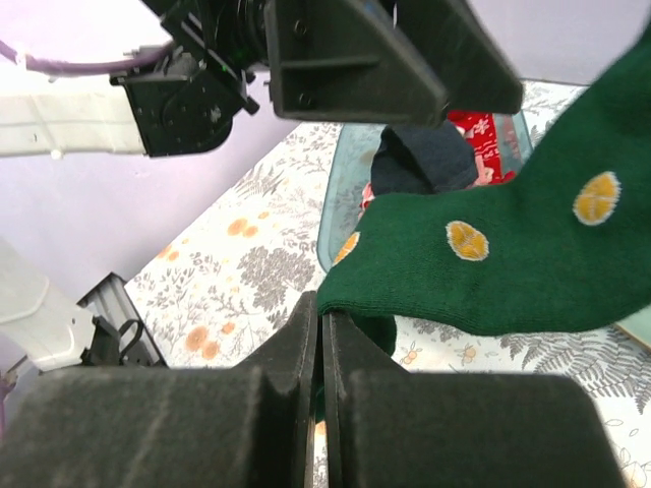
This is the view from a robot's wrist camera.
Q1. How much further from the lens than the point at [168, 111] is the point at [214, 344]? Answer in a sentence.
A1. Depth difference is 30 cm.

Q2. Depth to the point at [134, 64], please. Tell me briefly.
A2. 26 cm.

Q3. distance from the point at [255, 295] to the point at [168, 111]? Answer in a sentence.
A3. That's roughly 37 cm.

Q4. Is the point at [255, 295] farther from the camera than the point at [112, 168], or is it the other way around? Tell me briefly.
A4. The point at [112, 168], by depth.

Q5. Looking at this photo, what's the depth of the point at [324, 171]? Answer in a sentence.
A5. The camera is 71 cm from the point at [324, 171].

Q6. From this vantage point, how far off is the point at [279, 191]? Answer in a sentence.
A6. The camera is 74 cm from the point at [279, 191].

